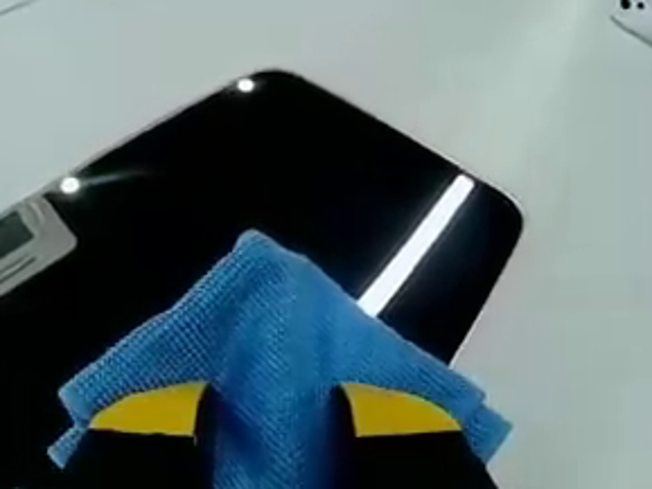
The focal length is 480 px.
What's the camera depth reading for the blue cleaning cloth located at 267,415? (in centimeters) Number only. Answer: 11.9
What's the range from the camera to the surface at 93,12? (in centimeters) Number only. Answer: 28.3
The surface at 274,363 or the surface at 650,75, which one's closer? Answer: surface at 274,363
